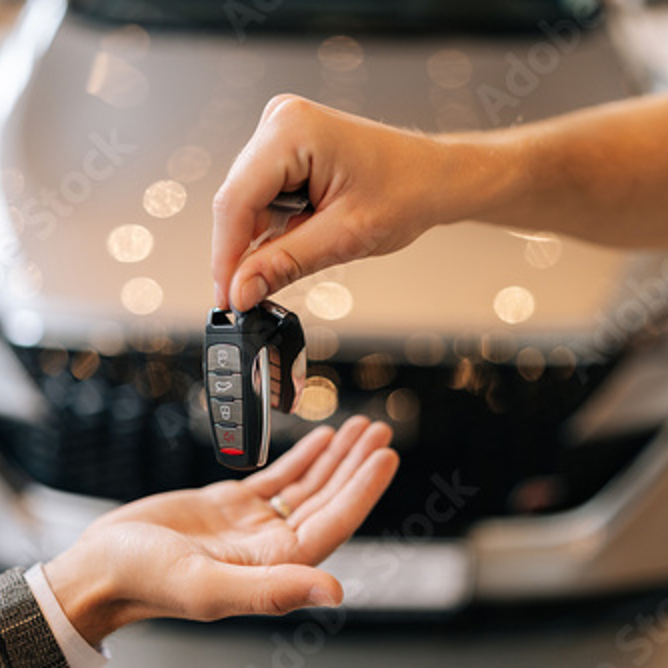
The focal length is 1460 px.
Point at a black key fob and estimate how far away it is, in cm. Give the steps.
Location: (251, 379)
Opposite edges: (235, 469), (263, 303)
Size in pixels = √((263 - 235)² + (469 - 303)²) = 168 px
True size ≈ 7.8 cm
Distance = focal length · true size / size in pixels = 1460 · 7.8 / 168 = 67.8 cm
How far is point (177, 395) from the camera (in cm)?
99.9
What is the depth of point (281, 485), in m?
0.80
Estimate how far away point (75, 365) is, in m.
1.01
